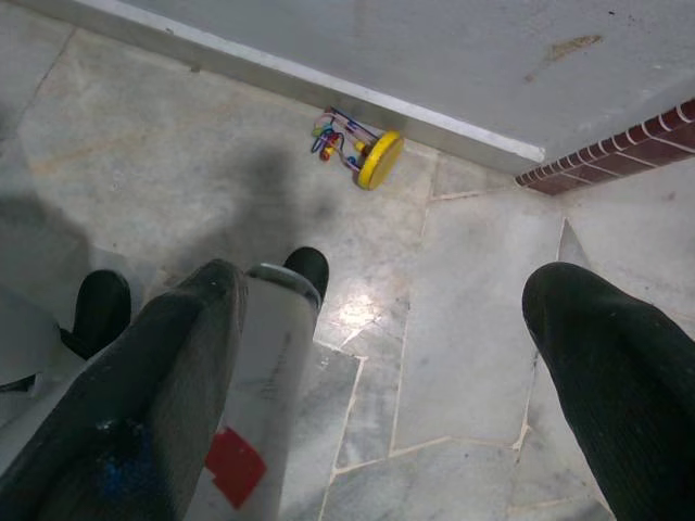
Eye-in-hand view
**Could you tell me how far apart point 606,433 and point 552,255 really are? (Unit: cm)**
64.7 centimetres

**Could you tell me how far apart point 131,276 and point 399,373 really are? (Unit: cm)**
40.9 centimetres

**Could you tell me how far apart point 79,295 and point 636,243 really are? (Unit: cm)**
81.2 centimetres

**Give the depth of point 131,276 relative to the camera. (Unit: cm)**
63.1 centimetres

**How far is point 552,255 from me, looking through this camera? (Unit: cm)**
66.2 centimetres

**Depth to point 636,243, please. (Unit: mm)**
664 millimetres

